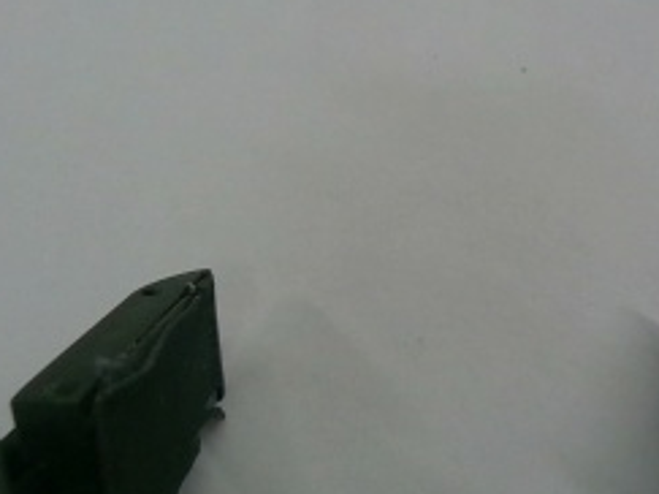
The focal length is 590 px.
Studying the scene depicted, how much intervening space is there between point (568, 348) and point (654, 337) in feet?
0.054

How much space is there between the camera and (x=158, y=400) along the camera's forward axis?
2.92 inches

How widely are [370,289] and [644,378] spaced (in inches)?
2.04

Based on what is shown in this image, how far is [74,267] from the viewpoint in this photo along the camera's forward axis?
121 mm

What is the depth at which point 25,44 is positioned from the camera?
15.7cm

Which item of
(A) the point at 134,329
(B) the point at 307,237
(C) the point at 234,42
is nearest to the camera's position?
(A) the point at 134,329

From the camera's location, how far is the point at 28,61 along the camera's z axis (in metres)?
0.154

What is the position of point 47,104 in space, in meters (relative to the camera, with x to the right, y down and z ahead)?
(-0.064, -0.032, 0.145)

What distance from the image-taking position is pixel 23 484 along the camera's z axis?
0.064 meters

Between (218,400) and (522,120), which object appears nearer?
(218,400)

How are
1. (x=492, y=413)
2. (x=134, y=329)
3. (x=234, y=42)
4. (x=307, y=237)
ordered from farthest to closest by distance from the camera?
(x=234, y=42), (x=307, y=237), (x=492, y=413), (x=134, y=329)

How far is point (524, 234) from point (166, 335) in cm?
7.1

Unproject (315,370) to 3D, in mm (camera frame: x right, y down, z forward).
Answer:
(-2, 22, 105)

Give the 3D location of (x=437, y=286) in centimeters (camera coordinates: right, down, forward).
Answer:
(2.1, 0.7, 11.0)

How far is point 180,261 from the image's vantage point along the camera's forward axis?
119 millimetres

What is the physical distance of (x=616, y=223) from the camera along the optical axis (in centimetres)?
11.3

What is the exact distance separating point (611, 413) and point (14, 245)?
11.7cm

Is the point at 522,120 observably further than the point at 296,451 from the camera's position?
Yes

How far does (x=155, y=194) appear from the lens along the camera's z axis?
128 mm

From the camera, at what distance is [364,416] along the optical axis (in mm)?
99

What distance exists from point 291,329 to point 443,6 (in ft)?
0.309

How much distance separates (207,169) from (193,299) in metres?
0.054

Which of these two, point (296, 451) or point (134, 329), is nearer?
point (134, 329)
